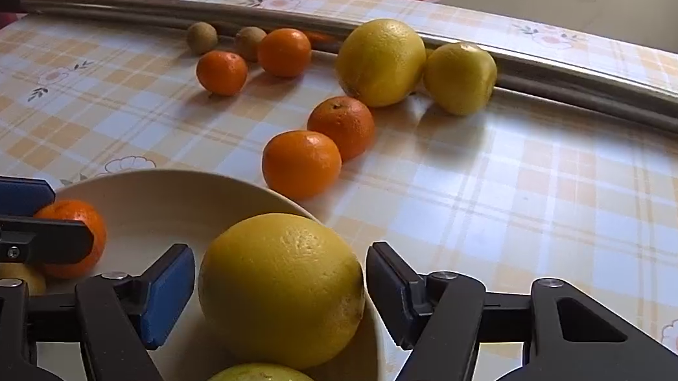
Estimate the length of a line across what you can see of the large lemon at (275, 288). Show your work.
Actual span: about 4.6 cm
Edges: (200, 274), (364, 305)
Apparent span = sqrt((364 - 200)^2 + (305 - 274)^2) = 167 px
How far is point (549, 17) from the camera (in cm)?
122.2
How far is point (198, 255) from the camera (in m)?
0.219
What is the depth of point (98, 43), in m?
0.438
